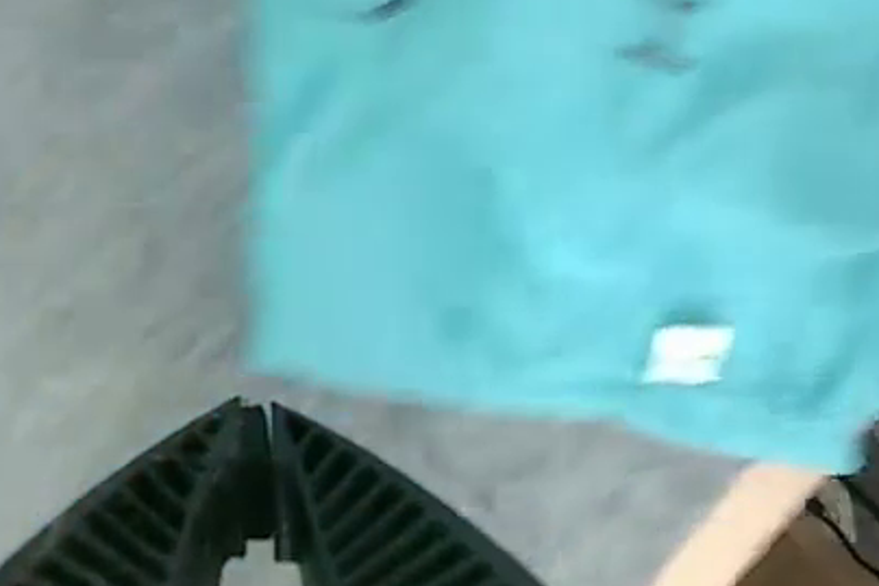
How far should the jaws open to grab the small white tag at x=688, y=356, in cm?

Close to 1.8 centimeters.

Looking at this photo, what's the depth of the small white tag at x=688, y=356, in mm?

233 millimeters from the camera.

